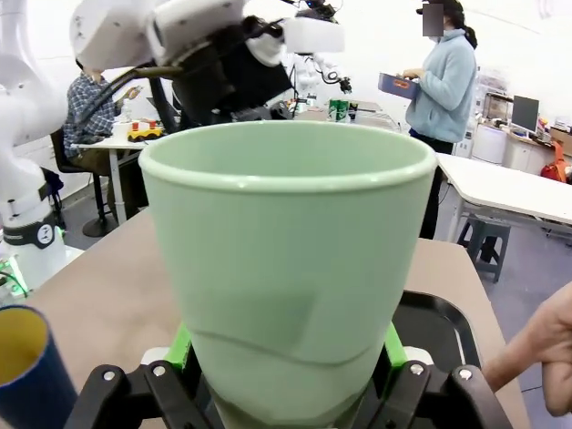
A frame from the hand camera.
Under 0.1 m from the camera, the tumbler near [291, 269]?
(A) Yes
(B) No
(A)
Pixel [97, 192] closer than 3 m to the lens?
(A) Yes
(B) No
(A)
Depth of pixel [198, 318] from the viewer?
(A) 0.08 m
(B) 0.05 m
(A)
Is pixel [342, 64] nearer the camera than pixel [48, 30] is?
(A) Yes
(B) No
(B)
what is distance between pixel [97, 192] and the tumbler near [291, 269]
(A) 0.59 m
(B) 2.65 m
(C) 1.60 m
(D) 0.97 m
(B)
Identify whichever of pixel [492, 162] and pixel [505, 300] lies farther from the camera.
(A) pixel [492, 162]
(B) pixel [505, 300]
(A)
